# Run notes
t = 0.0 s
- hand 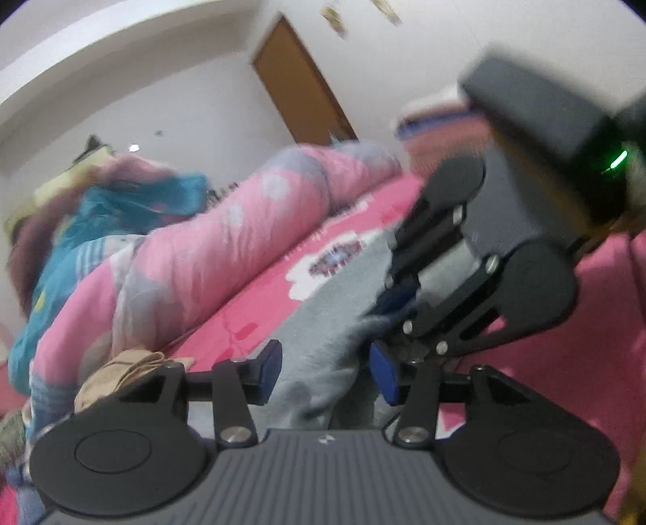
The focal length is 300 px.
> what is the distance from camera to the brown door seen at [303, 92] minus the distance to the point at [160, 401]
211.4 cm
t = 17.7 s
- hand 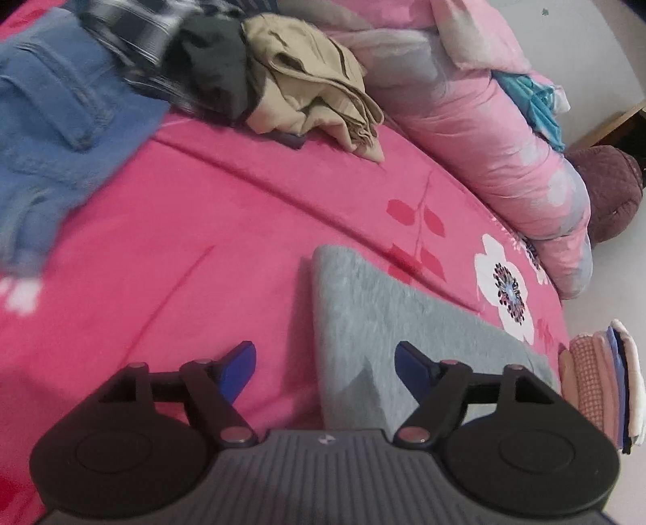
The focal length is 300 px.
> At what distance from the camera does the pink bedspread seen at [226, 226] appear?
18.3 cm
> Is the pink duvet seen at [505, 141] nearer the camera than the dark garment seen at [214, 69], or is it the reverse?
the dark garment
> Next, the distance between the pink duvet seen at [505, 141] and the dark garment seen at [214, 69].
50.0 cm
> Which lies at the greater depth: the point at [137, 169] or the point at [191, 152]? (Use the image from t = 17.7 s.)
the point at [191, 152]
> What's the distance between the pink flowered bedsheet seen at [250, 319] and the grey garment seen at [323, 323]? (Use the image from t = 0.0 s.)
24.9 cm
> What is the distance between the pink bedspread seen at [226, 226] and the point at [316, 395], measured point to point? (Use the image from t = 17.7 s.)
11.6 cm
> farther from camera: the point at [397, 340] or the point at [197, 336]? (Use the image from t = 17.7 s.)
the point at [397, 340]
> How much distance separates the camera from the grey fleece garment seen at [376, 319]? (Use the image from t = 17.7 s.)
19.0 cm
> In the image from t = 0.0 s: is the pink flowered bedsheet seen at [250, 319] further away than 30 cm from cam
yes
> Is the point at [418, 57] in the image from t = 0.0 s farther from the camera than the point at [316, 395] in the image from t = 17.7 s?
yes
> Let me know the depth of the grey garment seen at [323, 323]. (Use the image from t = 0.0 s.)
32.1 cm
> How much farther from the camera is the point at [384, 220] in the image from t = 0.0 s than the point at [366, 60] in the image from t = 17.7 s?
30.5 cm
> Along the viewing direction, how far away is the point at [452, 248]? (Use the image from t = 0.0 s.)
17.0 cm
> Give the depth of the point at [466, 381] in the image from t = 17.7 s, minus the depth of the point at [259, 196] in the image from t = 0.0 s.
-69.7 cm
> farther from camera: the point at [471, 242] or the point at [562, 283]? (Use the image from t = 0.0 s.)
the point at [471, 242]
